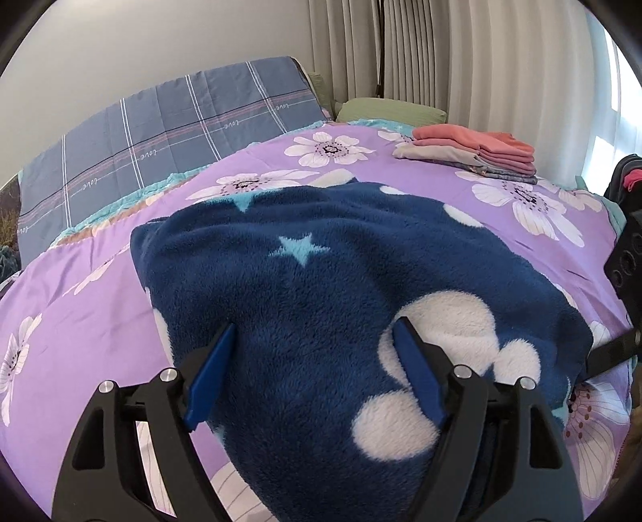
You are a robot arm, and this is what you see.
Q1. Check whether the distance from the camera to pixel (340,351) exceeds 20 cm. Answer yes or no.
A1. No

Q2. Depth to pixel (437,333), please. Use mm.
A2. About 99 mm

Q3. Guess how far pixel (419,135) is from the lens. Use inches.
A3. About 21 in

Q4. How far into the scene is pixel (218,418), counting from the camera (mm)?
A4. About 86 mm

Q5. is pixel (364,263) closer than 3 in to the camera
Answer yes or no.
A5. No

